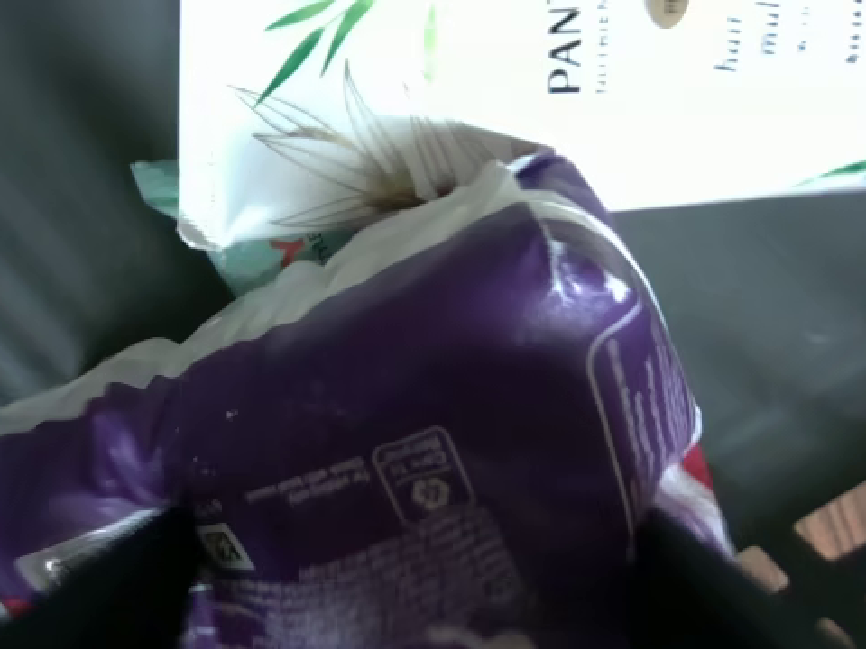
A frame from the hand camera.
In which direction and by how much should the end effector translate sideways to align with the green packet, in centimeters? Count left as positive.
+2.9
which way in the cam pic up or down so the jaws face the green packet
up
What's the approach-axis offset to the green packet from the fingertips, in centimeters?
4.1
